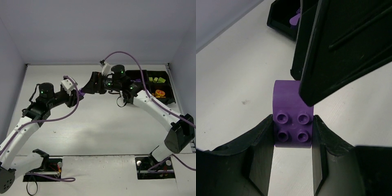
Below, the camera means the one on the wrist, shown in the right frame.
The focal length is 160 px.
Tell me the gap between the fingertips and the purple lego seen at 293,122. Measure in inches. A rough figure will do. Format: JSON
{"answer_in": 1}

